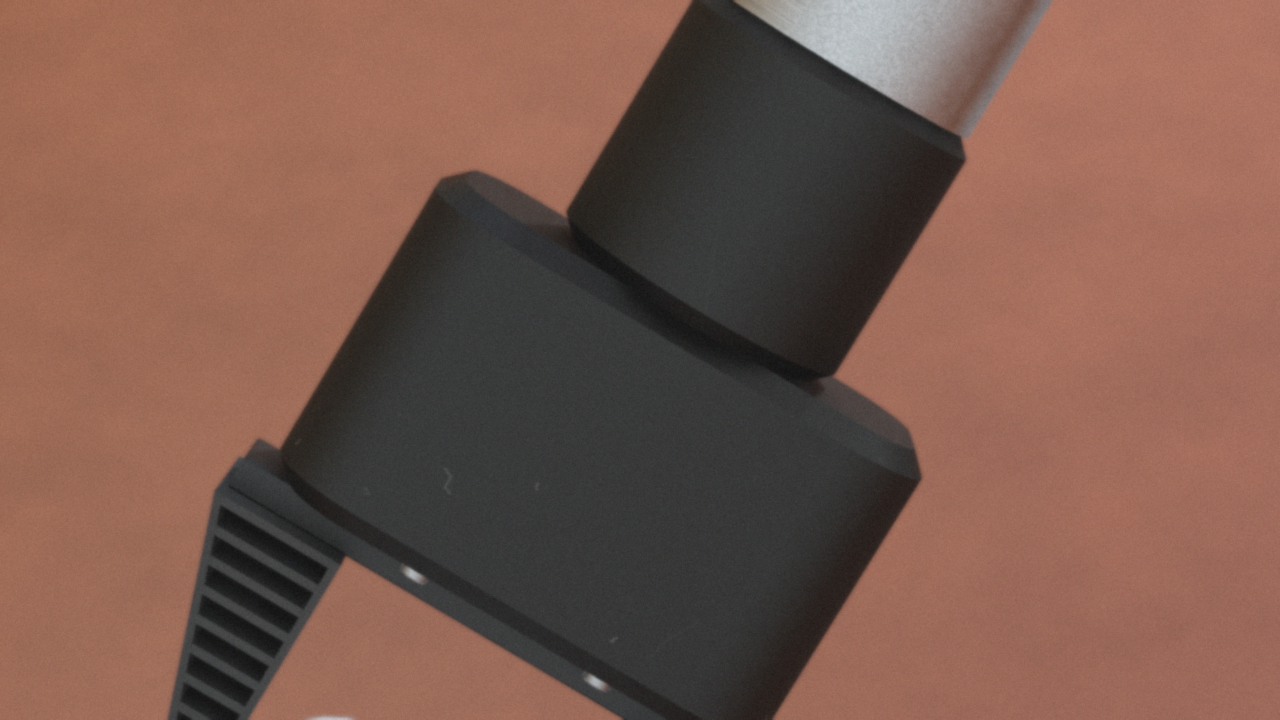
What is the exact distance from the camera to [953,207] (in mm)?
1248

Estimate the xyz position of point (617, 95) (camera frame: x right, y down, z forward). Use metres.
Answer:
(-0.008, -0.091, 1.303)

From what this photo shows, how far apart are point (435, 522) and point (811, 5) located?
101 mm

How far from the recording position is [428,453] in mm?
596

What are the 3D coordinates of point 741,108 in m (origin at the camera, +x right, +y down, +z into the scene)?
(0.016, -0.039, 0.587)

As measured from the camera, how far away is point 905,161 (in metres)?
0.591

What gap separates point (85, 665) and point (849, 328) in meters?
0.531

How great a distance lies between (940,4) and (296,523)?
13.3 cm

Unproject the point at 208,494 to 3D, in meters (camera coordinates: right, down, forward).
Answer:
(-0.131, 0.041, 1.146)

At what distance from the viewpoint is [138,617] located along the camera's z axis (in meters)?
1.104

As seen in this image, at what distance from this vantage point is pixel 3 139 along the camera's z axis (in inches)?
50.85

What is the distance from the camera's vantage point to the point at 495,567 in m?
0.598

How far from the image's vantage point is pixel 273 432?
3.830ft

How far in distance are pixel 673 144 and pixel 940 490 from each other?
21.96 inches

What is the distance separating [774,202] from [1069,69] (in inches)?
28.98

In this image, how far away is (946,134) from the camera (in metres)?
0.598

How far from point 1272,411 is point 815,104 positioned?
605 millimetres

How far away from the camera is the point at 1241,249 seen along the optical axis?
1.227 m
